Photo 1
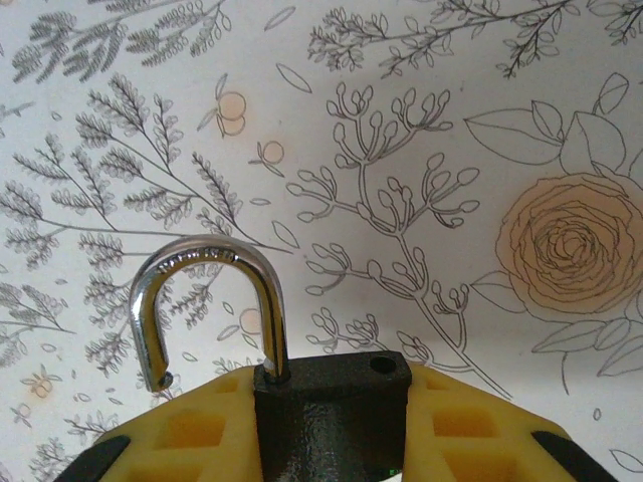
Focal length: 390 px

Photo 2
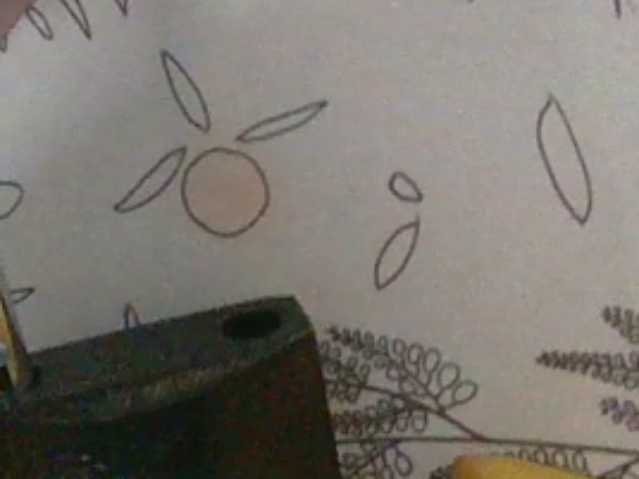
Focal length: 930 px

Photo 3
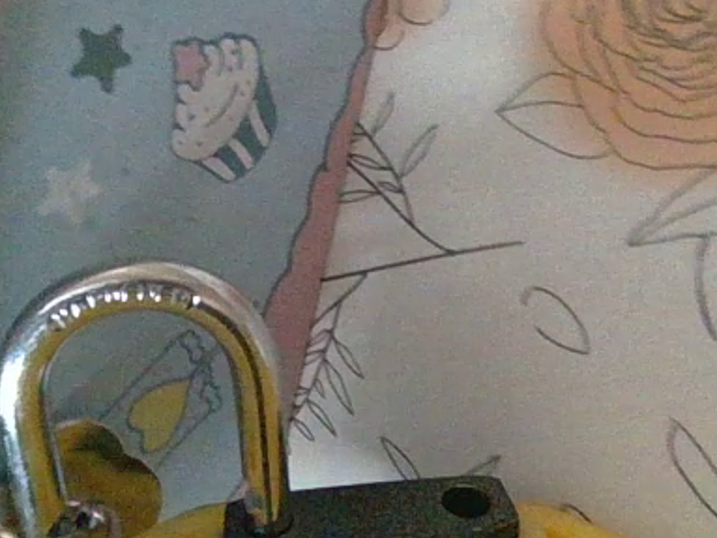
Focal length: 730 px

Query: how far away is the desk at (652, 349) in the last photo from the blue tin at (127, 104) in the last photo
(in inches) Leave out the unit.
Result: 2.6
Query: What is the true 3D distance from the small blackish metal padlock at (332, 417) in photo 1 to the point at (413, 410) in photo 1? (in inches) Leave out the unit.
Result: 0.7
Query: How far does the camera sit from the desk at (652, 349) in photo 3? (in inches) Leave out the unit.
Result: 3.5
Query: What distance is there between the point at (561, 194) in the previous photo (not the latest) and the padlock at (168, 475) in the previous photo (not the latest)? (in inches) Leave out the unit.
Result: 1.9
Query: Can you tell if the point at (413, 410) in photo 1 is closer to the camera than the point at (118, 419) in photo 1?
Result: yep
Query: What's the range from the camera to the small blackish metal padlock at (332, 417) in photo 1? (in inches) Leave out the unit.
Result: 3.1
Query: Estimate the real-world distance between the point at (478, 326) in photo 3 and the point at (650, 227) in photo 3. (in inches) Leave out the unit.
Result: 1.0
